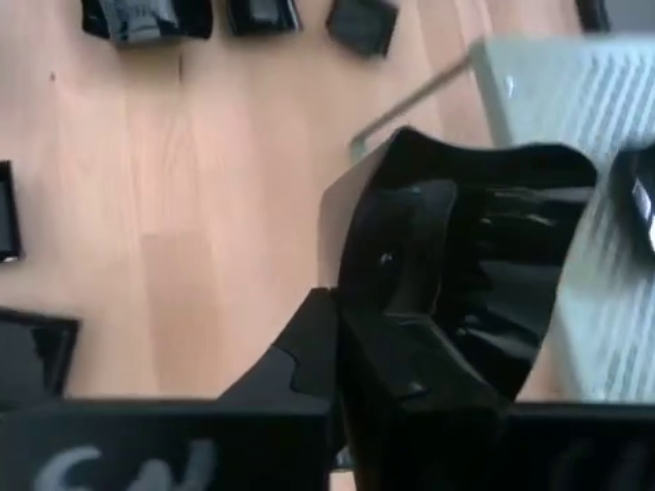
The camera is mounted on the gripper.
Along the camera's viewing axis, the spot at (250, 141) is 0.346 meters out.
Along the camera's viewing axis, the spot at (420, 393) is 0.062 meters out.
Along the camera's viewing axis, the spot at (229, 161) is 0.336 meters out.
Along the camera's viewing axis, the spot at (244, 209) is 0.335 meters out.
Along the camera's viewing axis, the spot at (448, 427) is 0.050 meters out.
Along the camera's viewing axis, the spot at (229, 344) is 0.313 meters out.
